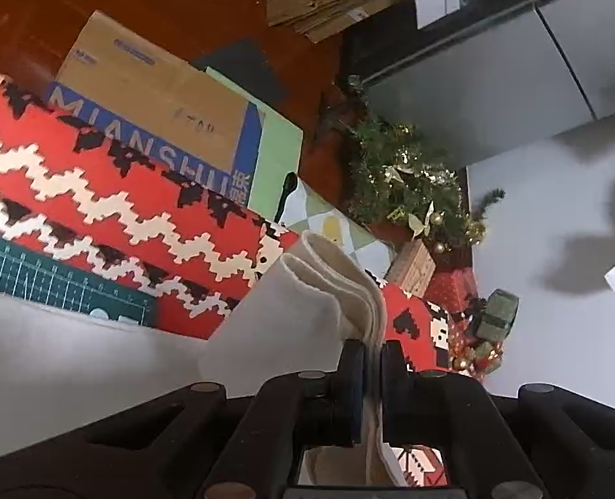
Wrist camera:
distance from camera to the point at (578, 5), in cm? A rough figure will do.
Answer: 97 cm
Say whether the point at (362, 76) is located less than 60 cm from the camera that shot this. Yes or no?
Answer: no
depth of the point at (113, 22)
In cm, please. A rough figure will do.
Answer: 87 cm
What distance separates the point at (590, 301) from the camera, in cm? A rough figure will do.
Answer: 121 cm
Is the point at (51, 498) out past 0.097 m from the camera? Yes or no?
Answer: no
